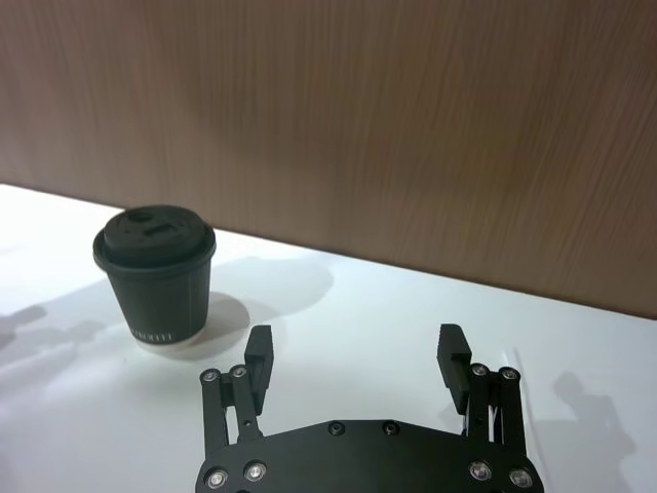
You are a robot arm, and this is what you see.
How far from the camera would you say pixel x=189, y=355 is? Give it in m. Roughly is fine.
0.34 m

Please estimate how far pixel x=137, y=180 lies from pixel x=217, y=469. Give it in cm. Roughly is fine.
49 cm

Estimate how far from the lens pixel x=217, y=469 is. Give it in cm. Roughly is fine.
11 cm

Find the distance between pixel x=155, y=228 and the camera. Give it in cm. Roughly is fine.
31 cm

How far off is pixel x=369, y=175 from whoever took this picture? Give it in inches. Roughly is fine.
17 in

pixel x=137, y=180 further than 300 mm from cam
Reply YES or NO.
YES

